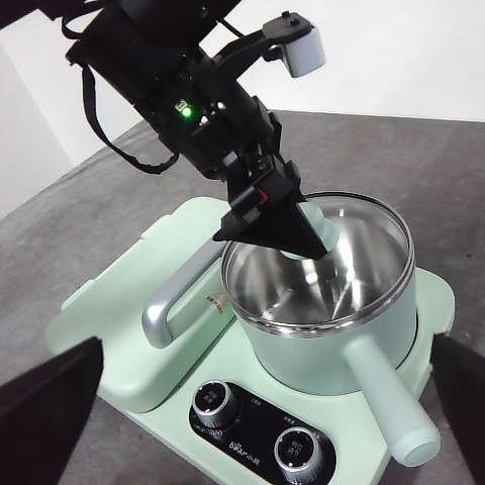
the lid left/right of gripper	right
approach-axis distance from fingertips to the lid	23.7 cm
